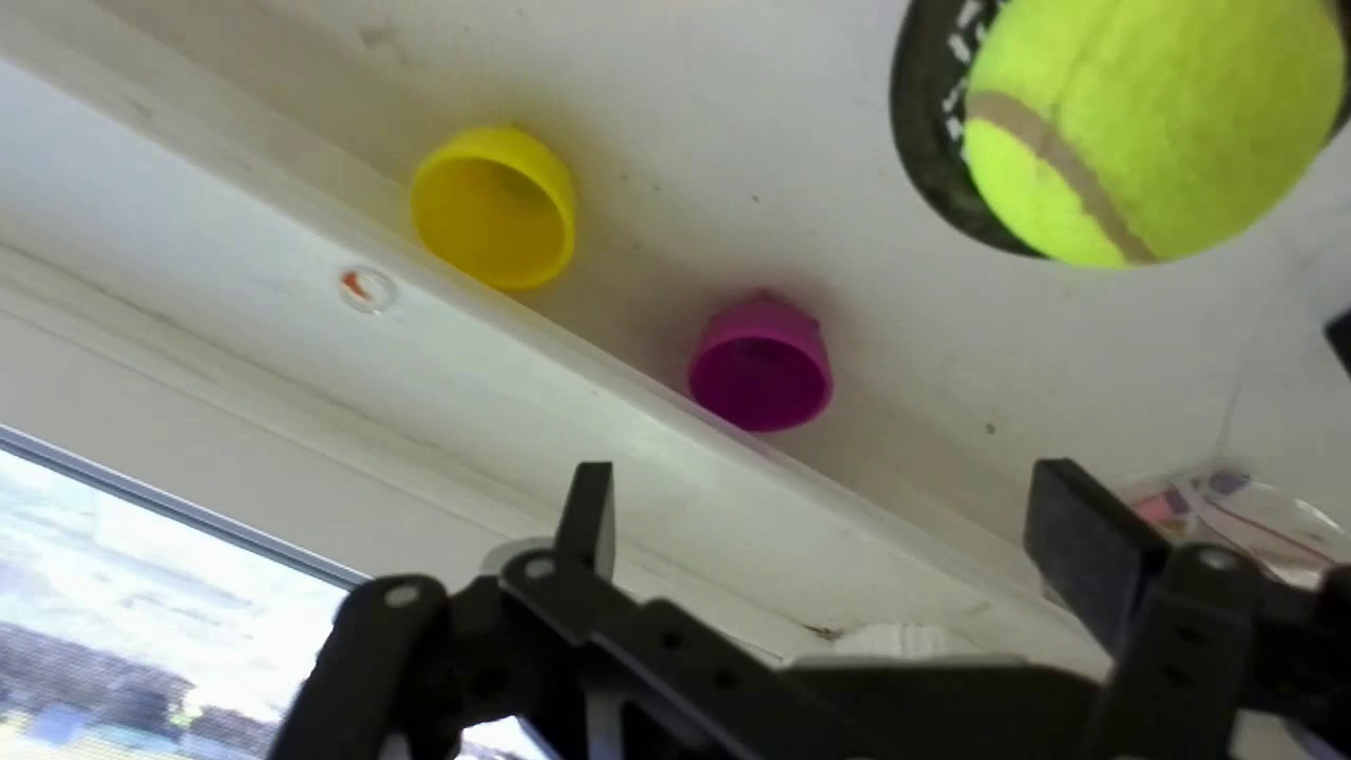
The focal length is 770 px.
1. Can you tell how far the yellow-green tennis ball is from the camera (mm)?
131 millimeters
